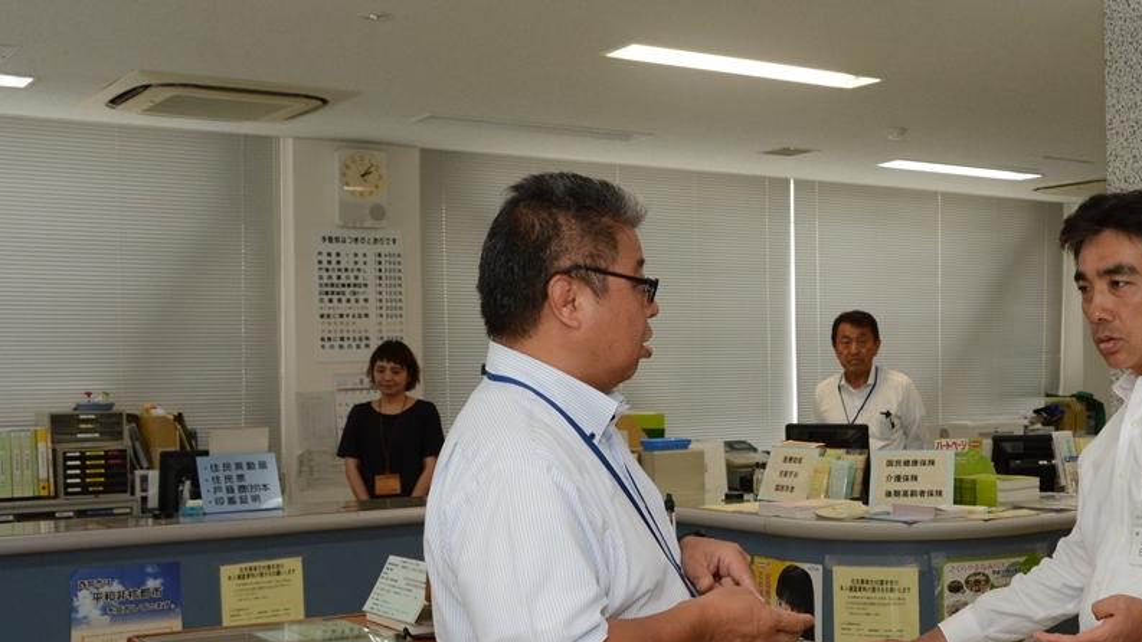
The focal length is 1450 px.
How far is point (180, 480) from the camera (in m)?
4.926
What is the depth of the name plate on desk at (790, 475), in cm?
533.2
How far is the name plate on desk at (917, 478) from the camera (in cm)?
500.8
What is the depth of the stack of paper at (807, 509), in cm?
503.5
